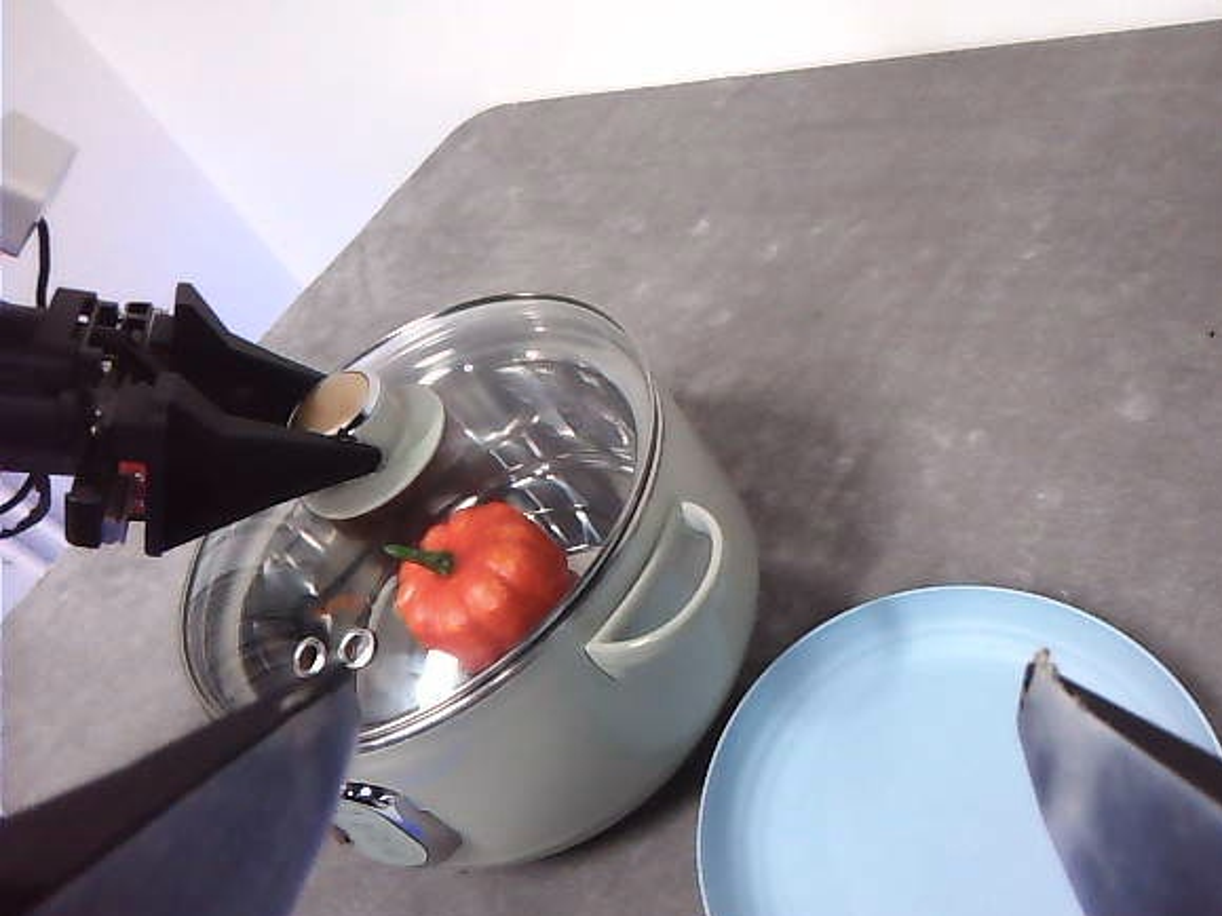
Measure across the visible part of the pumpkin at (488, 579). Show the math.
True span ~ 7.6 cm
Edges: (404, 623), (556, 545)
Span in pixels = sqrt((556 - 404)**2 + (623 - 545)**2) = 171 px
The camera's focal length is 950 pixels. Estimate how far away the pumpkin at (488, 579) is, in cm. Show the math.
Depth = focal length * true span / span in pixels = 950 * 7.6 / 171 = 42.2 cm
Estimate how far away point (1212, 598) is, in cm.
39.2
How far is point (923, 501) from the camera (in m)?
0.480
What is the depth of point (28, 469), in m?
0.341
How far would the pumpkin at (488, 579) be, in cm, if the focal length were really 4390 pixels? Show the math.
Depth = focal length * true span / span in pixels = 4390 * 7.6 / 171 = 195.1 cm
